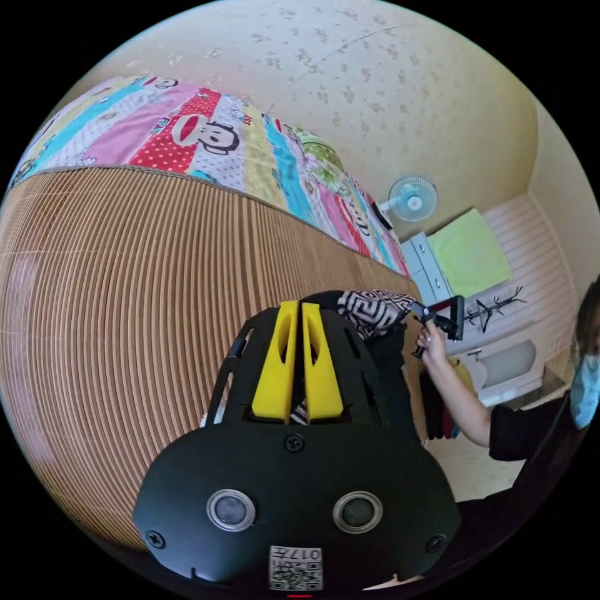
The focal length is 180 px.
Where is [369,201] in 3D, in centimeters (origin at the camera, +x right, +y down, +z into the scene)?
(49.1, -76.5, 110.2)

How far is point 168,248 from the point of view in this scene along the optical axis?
0.168m

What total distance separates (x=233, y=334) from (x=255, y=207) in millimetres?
237

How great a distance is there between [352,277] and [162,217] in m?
0.444

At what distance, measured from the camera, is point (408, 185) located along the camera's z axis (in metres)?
0.878

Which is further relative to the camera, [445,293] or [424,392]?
[445,293]

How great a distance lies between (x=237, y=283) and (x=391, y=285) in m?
0.683

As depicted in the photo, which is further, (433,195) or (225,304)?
(433,195)

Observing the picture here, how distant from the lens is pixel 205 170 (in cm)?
23.2

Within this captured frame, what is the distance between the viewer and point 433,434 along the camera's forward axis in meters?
0.530

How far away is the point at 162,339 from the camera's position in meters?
0.141

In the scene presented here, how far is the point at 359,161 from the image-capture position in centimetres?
89.4

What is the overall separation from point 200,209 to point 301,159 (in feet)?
1.888

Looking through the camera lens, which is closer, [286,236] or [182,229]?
[182,229]

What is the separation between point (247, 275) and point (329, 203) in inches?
19.94

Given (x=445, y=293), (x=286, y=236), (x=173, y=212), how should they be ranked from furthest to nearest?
(x=445, y=293)
(x=286, y=236)
(x=173, y=212)

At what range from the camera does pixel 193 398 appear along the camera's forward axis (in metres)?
0.143

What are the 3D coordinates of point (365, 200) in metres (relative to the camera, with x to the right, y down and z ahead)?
(0.423, -0.715, 1.020)

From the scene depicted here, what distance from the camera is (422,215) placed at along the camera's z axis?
995 millimetres

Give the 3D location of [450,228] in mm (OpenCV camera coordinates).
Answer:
(1826, -964, 1589)

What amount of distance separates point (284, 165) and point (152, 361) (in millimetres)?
588

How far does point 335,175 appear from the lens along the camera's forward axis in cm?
64.9

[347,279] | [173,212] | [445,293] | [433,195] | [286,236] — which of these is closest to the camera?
[173,212]
